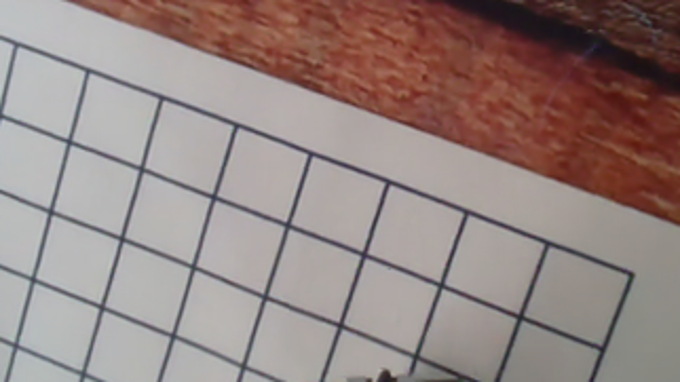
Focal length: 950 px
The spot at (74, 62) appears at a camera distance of 28.4 cm.
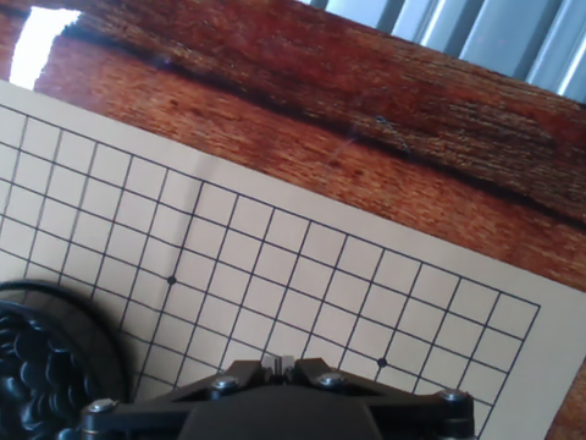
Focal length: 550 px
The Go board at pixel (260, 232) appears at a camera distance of 33.9 cm.
